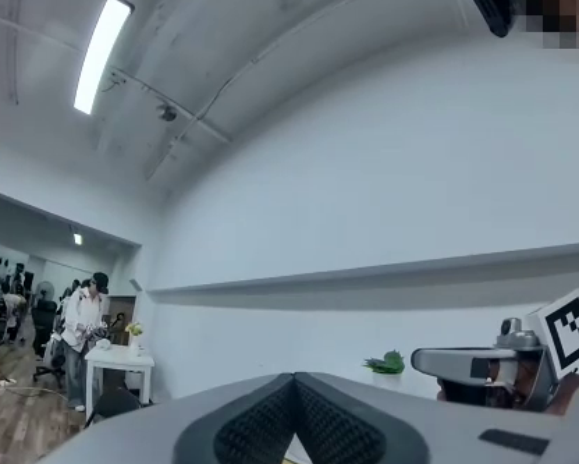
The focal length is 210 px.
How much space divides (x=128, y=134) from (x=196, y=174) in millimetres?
1067

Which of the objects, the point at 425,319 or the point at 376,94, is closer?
the point at 425,319

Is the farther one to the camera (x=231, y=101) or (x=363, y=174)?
(x=231, y=101)

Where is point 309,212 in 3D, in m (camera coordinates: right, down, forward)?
(0.103, -0.101, 1.086)

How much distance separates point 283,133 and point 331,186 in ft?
2.589

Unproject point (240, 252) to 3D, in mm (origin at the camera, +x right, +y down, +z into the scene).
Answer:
(-317, 129, 1327)

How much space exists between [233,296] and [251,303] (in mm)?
212

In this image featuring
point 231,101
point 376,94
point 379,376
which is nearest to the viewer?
point 379,376

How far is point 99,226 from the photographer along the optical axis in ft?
7.383

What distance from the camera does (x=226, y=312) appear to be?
142.9cm

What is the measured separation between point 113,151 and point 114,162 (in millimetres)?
161

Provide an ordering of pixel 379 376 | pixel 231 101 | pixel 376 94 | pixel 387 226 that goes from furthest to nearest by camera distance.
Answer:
pixel 231 101, pixel 376 94, pixel 387 226, pixel 379 376

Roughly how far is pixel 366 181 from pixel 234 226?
3.086 feet

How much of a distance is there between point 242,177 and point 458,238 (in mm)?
1507

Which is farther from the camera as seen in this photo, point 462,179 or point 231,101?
point 231,101

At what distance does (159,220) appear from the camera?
114.68 inches

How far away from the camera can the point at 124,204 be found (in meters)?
2.574

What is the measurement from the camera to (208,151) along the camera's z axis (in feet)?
7.959

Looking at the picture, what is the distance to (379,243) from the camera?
78.6 cm

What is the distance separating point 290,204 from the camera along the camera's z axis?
121.0cm

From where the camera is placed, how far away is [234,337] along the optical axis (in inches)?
50.41

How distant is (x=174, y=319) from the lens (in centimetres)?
191.2

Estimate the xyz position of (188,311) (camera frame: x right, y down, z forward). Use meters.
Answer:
(-0.969, 0.726, 1.785)
